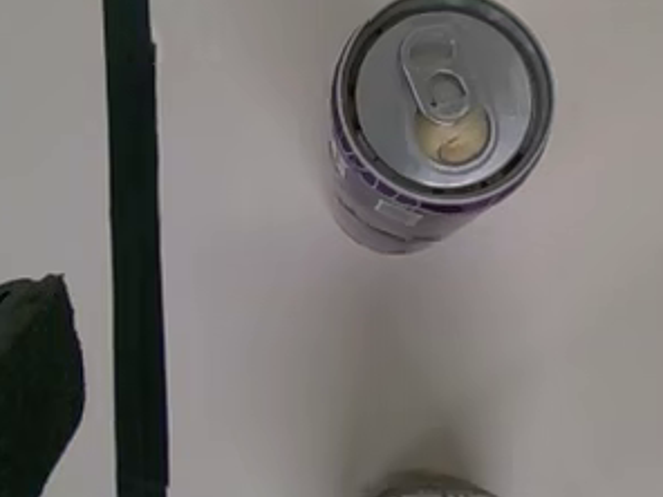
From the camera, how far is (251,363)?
0.361 meters

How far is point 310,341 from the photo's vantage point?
1.186 ft

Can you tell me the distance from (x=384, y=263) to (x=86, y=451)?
13.8cm

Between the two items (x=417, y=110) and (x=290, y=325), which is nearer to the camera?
(x=417, y=110)

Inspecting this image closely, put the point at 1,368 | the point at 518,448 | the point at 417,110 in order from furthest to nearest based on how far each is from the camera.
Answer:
the point at 518,448
the point at 417,110
the point at 1,368

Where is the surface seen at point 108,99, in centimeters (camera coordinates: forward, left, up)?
(36.8, 8.9, 6.0)

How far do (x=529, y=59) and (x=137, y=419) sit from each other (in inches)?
8.70

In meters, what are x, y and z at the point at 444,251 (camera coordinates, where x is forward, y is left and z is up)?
(0.365, -0.048, -0.001)

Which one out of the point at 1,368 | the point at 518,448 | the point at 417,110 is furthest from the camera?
the point at 518,448

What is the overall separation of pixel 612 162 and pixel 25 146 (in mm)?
242

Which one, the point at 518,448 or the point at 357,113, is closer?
the point at 357,113

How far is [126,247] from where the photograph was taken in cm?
36.4

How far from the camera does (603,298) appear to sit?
0.364 meters

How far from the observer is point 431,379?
0.361 metres

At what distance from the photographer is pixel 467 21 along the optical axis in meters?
0.216

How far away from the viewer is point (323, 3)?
373 mm

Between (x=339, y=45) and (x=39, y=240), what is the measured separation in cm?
14.4

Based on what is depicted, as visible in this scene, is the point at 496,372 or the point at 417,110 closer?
the point at 417,110

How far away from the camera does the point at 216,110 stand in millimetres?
369

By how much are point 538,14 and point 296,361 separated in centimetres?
18.0

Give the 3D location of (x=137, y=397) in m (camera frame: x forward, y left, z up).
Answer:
(0.359, 0.075, -0.059)

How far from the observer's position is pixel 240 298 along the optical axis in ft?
1.190

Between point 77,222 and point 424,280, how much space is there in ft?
0.462
